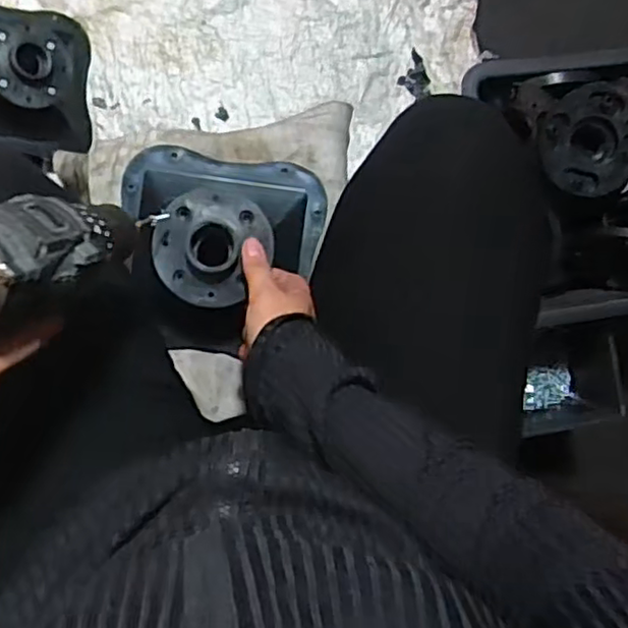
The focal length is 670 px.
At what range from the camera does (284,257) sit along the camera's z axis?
0.611m

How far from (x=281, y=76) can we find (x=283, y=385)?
54.5 cm

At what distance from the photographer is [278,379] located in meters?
0.446

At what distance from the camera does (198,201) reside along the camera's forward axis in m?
0.537

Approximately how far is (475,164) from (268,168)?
0.192m

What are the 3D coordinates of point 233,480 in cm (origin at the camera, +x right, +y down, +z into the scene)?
(-4.5, 9.4, 38.2)

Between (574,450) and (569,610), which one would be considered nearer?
(569,610)

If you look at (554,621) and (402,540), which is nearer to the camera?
(554,621)

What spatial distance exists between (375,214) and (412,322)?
9.2 centimetres

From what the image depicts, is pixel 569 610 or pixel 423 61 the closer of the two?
pixel 569 610

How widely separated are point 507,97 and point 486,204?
0.190 meters

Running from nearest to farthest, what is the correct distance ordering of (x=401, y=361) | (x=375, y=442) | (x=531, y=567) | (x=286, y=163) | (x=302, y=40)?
(x=531, y=567) < (x=375, y=442) < (x=401, y=361) < (x=286, y=163) < (x=302, y=40)

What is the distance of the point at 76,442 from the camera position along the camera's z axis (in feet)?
1.679

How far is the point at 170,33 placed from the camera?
83.7 centimetres

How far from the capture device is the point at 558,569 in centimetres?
34.8

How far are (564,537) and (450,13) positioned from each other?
0.737 meters

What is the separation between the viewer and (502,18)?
0.856 m

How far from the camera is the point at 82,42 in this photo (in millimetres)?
841

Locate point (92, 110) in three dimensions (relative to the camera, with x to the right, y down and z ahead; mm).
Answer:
(-283, -260, 840)

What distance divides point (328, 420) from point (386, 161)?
218 millimetres

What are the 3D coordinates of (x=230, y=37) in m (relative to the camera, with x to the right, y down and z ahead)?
(-0.108, -0.359, 0.850)

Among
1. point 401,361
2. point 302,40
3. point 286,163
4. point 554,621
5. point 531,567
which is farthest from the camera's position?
point 302,40

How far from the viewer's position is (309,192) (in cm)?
61.1
